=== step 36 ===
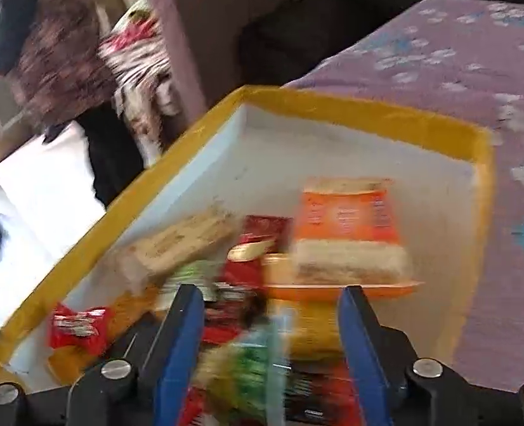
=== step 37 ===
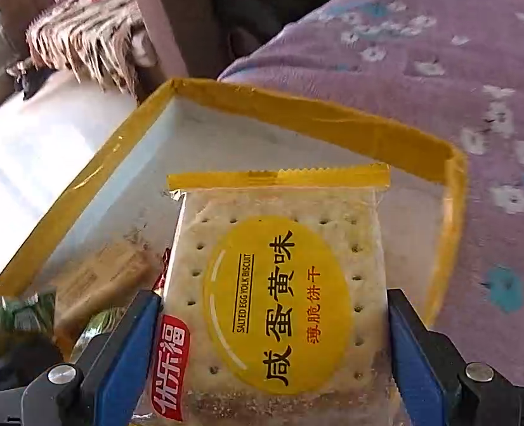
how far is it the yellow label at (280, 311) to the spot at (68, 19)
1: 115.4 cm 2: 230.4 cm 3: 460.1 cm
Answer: 2
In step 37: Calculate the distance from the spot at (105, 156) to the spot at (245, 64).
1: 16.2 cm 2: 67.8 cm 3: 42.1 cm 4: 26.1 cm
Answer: 1
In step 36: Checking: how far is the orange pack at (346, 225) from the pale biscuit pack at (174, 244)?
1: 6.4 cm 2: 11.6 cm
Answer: 2
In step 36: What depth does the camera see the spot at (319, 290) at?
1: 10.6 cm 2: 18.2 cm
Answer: 2
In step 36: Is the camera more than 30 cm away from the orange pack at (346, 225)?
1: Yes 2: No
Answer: 2
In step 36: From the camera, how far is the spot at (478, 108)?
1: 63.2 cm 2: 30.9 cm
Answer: 2
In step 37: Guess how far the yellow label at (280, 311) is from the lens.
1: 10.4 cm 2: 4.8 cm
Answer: 1
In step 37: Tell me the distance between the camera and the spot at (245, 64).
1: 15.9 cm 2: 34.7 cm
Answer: 2
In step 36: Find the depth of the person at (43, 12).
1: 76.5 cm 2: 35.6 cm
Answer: 1
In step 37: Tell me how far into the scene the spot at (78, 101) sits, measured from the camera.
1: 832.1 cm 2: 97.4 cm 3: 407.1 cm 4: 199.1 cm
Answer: 4
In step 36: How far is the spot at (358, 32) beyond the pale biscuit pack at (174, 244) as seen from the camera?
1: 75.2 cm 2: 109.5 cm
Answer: 2
